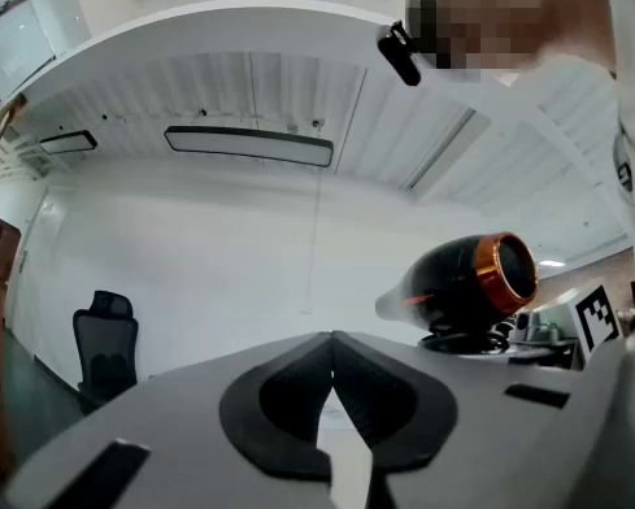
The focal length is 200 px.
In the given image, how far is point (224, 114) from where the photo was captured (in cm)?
118.9

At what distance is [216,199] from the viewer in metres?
1.566

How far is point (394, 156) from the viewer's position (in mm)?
1457

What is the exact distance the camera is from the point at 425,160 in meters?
1.426

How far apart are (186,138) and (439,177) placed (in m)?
1.932

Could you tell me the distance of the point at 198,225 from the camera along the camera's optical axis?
148.2 centimetres

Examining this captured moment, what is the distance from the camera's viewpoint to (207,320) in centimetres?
128.3

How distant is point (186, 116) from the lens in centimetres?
118.4

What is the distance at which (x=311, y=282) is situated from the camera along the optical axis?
57.71 inches

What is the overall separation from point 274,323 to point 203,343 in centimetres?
52.9

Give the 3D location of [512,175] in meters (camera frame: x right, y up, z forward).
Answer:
(1.908, 0.757, 1.305)

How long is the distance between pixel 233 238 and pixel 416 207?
1.737 metres

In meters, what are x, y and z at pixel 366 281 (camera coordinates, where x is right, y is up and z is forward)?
(0.391, -0.216, 1.522)

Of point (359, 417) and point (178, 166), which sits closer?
point (359, 417)

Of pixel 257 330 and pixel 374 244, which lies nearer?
pixel 257 330

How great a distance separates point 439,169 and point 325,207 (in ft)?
3.429

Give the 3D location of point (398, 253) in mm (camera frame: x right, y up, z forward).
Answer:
(706, 1, 1630)

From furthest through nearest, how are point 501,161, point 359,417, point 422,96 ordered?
1. point 501,161
2. point 422,96
3. point 359,417

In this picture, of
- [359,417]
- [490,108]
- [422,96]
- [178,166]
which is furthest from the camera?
[178,166]

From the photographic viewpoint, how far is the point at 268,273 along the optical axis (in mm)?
1445

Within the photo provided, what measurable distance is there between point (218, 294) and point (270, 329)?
0.454m

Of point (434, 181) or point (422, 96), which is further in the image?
point (434, 181)

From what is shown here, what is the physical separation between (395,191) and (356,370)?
79.63 inches
